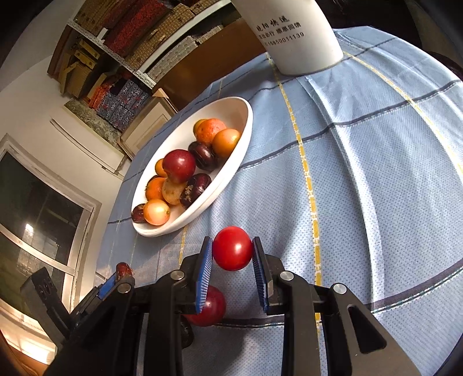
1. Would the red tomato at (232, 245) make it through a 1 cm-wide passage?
No.
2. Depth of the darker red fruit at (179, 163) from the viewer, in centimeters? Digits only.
19
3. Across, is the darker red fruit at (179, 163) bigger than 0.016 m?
Yes.
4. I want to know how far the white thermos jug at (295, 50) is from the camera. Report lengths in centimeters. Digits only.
20
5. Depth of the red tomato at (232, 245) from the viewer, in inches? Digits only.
5
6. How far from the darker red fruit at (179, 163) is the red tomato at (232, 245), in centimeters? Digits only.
12
